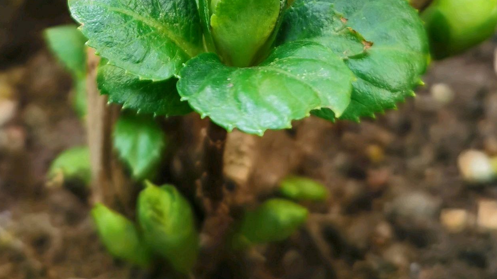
Question: Give me the range from the camera to the young leaf at 267,88. (in inches) Tell me briefly.
Answer: Around 6.0 inches.

Question: How far are the unfurling leaf pair at 464,2 and the young leaf at 267,88 from each other in inches? Tell me briefly.
Answer: Just about 2.1 inches.

Question: What's the depth to the unfurling leaf pair at 464,2 in inches? Tell me briefly.
Answer: Roughly 7.4 inches from the viewpoint.

